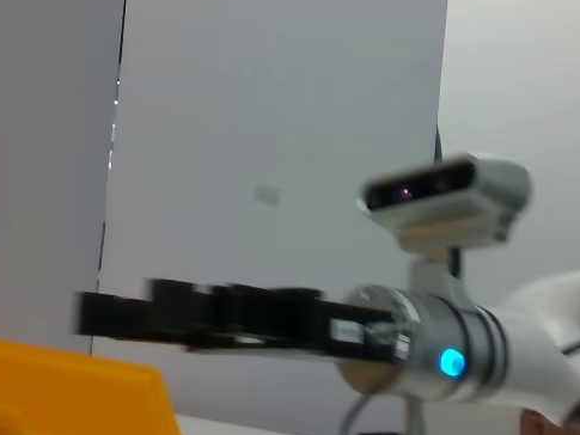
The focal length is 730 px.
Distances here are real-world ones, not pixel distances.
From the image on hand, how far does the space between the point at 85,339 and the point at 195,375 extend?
5.51 inches

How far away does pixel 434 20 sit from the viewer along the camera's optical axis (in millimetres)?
897

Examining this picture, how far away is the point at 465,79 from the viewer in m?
2.654

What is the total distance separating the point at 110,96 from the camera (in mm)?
875

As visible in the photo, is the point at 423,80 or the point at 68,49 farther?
the point at 423,80

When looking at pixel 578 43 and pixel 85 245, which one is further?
pixel 578 43

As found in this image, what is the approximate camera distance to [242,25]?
89.1cm

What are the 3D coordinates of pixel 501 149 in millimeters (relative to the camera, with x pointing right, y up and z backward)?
(757, 243, -2639)

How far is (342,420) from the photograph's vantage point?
902mm

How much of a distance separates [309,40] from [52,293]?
426 mm

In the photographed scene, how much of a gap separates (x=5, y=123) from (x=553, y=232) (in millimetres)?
2287

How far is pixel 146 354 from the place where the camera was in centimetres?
89.5

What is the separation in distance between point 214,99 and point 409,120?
24.1 cm

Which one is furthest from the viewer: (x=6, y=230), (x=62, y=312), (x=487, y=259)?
(x=487, y=259)

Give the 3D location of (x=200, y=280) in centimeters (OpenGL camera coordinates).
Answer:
(-11.1, -7.8, -89.8)

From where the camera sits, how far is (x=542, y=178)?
263.2 centimetres

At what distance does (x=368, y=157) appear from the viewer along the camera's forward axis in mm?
899
